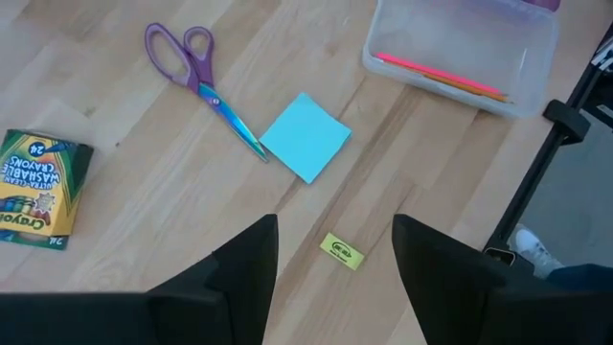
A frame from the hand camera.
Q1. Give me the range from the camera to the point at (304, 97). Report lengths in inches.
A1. Its depth is about 14.1 inches.

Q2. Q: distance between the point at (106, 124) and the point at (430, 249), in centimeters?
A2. About 38.4 centimeters apart.

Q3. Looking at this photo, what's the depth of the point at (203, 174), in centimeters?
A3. Somewhere near 35.1 centimeters.

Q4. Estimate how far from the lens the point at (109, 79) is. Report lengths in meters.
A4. 0.356 meters.

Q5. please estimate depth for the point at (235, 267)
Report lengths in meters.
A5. Roughly 0.068 meters from the viewpoint.

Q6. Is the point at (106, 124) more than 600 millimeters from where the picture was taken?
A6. No

